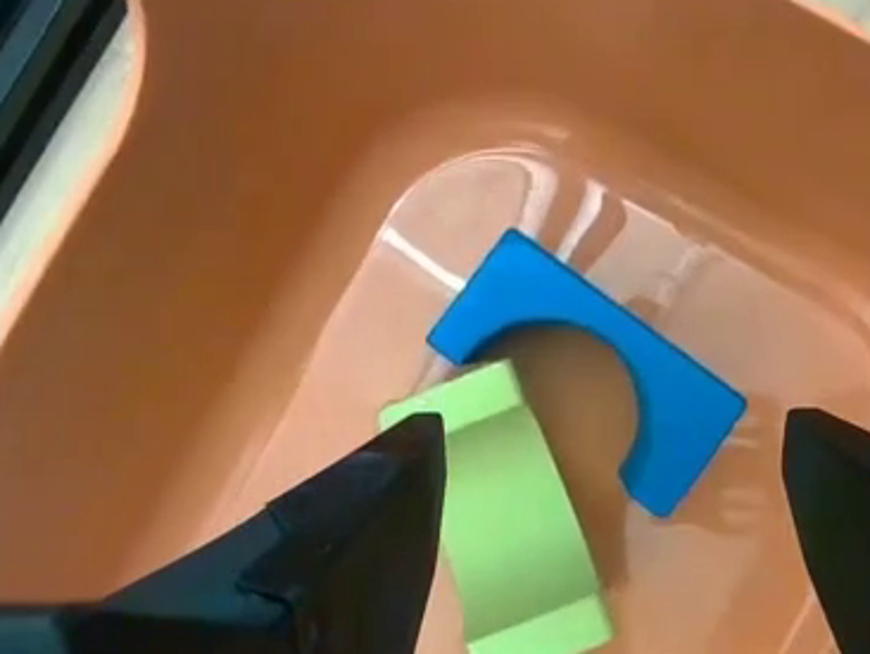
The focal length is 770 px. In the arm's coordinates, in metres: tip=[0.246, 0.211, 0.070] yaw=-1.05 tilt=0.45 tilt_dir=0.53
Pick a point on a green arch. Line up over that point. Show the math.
Green arch: pixel (505, 517)
Where the gripper would land: (592, 435)
Offset right in the image ≈ -0.019 m
Offset up in the image ≈ -0.015 m
Image right, in the arm's axes = (cos(yaw), sin(yaw)) = (cos(-1.05), sin(-1.05)) = (0.498, -0.867)
Image up, in the arm's axes = (-sin(yaw), cos(yaw)) = (0.867, 0.498)
Move = offset right × image right + offset up × image up = -0.019 × (0.498, -0.867) + (-0.015) × (0.867, 0.498) = (-0.022, 0.009) m
Target = tip + move = (0.246, 0.211) + (-0.022, 0.009) = (0.224, 0.220) m
Length of the move = √((-0.022)² + 0.009²) = 0.024 m
Lined up before moving (within 0.02 m)? 0.024 ≥ 0.02, so no
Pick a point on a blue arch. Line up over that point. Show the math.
Blue arch: pixel (616, 312)
Where the gripper would land: (592, 435)
Offset right in the image ≈ 0.003 m
Offset up in the image ≈ 0.026 m
Image right, in the arm's axes = (cos(yaw), sin(yaw)) = (cos(-1.05), sin(-1.05)) = (0.498, -0.867)
Image up, in the arm's axes = (-sin(yaw), cos(yaw)) = (0.867, 0.498)
Move = offset right × image right + offset up × image up = 0.003 × (0.498, -0.867) + 0.026 × (0.867, 0.498) = (0.024, 0.010) m
Target = tip + move = (0.246, 0.211) + (0.024, 0.010) = (0.270, 0.221) m
Length of the move = √(0.024² + 0.010²) = 0.026 m
Lined up before moving (within 0.02 m)? 0.026 ≥ 0.02, so no
